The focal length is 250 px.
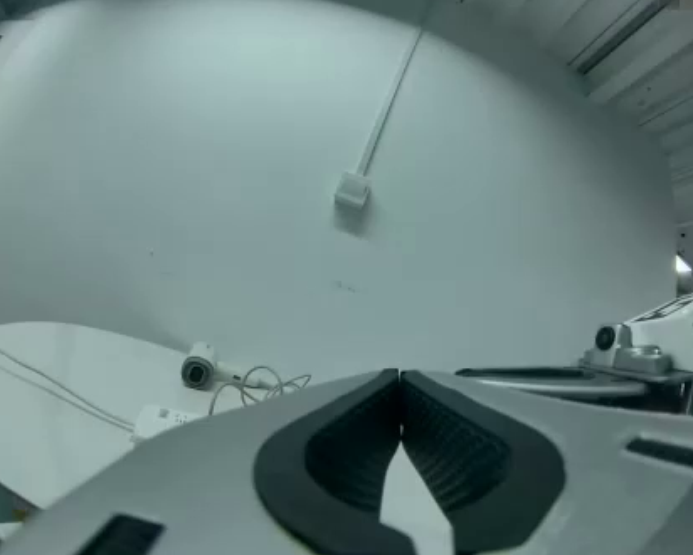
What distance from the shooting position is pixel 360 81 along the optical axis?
0.732 m

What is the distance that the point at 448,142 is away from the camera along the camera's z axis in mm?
742

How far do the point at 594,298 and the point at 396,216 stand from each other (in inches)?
37.77

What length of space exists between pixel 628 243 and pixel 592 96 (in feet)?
2.793

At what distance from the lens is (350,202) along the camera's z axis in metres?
0.685

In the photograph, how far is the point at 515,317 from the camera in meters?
0.746

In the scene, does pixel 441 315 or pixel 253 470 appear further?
pixel 441 315

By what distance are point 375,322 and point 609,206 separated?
1271 mm

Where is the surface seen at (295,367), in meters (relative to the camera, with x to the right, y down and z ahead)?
(-0.145, 0.248, 0.702)

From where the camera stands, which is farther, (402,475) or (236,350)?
(236,350)

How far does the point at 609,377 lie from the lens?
0.306 ft

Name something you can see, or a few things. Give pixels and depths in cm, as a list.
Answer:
- dryer (201, 370): 53.4 cm

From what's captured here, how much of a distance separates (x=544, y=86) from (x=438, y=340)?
4.254ft

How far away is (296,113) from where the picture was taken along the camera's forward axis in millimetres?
721

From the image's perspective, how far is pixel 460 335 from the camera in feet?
2.401

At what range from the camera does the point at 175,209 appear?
0.704 m

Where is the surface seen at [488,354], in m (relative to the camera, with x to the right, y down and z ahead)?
(0.455, 0.264, 0.737)
